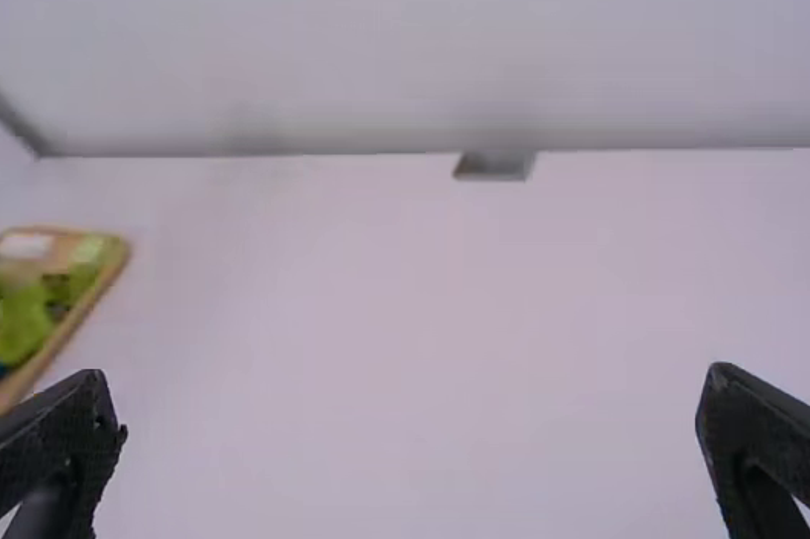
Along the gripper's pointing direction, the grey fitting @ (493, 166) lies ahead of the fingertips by 37.2 centimeters.
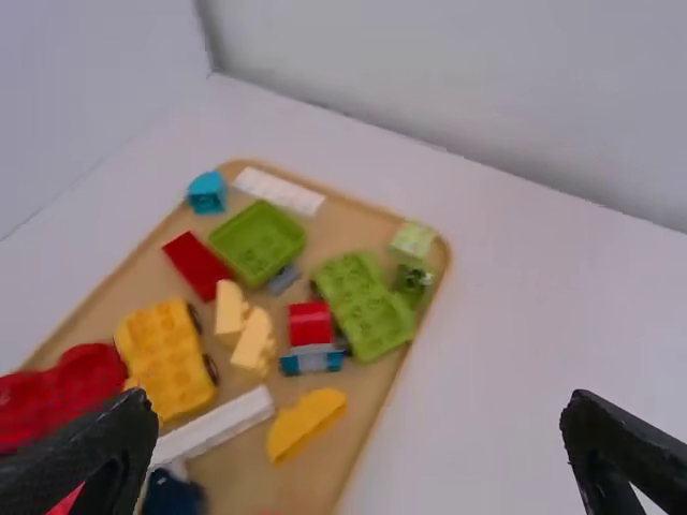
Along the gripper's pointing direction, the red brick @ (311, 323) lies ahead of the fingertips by 20.4 centimeters.
